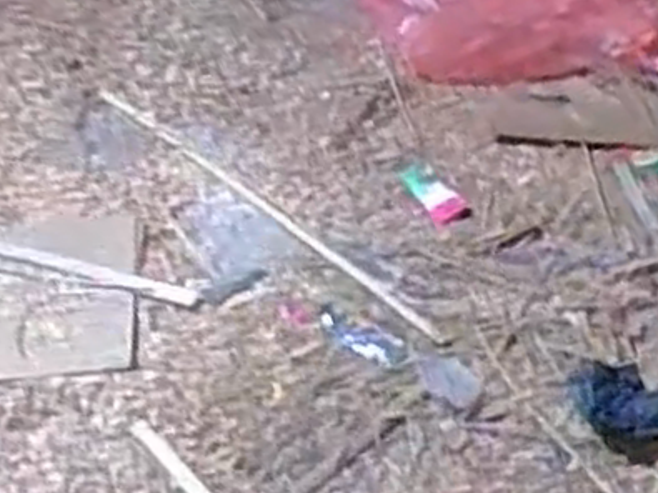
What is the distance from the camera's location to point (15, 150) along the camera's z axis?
126.8 centimetres

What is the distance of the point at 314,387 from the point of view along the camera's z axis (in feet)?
3.516

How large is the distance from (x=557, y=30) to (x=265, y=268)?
402mm

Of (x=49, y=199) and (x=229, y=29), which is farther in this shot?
(x=229, y=29)

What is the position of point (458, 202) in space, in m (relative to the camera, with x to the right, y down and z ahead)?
(0.123, -0.042, 1.190)

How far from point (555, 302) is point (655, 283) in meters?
0.092

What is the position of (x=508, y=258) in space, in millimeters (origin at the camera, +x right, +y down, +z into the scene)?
(165, 12, 1153)

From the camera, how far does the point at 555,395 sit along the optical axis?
1040 millimetres

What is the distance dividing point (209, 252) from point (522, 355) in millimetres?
307

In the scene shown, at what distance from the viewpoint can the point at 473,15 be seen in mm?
1297

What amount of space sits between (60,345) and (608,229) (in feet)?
1.672

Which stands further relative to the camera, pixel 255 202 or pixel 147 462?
pixel 255 202

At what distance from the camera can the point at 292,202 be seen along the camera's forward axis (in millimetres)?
1220

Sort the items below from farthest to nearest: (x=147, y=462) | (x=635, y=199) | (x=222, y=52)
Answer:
(x=222, y=52), (x=635, y=199), (x=147, y=462)

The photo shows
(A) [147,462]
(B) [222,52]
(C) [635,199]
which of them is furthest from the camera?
(B) [222,52]

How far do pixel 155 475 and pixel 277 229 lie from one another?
277mm

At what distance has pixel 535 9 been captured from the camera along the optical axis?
1.303 m

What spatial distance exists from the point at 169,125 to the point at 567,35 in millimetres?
419

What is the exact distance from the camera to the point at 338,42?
4.391 feet

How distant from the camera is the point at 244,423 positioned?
3.456 ft

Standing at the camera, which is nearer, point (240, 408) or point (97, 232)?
point (240, 408)

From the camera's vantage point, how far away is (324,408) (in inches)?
41.64

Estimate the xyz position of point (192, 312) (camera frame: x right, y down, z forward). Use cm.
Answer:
(-12.2, 5.9, 114.1)
